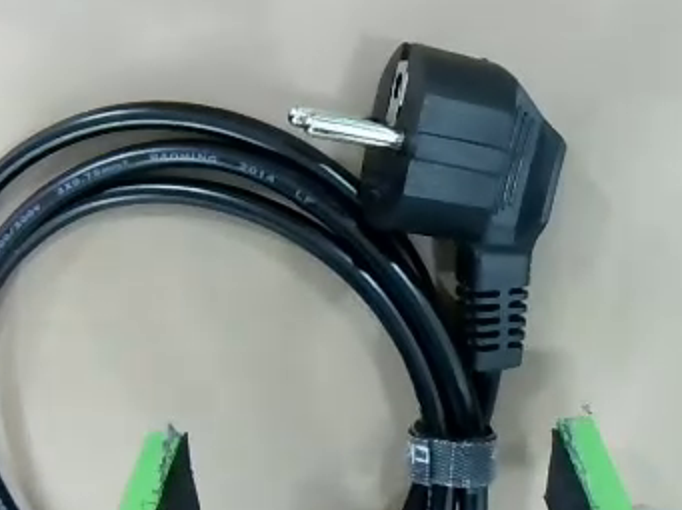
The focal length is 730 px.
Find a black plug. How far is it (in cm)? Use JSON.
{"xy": [463, 161], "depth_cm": 13.2}
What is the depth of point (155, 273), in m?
0.173
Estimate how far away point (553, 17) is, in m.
0.152
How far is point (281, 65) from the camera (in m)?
0.161
